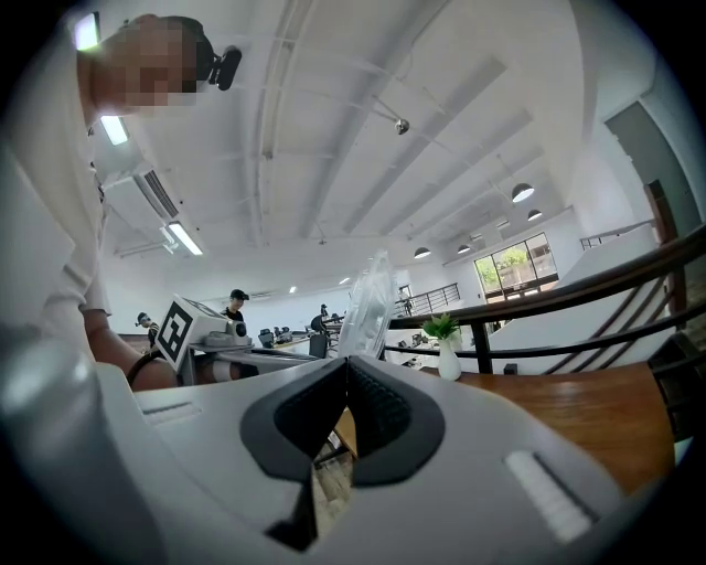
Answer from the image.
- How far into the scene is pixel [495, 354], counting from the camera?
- ~0.59 m
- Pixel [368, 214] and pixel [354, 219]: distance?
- ~0.46 m
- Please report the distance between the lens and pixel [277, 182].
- ~2.86 m
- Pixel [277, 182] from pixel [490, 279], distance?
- ~7.46 m
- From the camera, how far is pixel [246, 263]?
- ~4.39 m
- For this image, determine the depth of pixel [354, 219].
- ~4.95 m
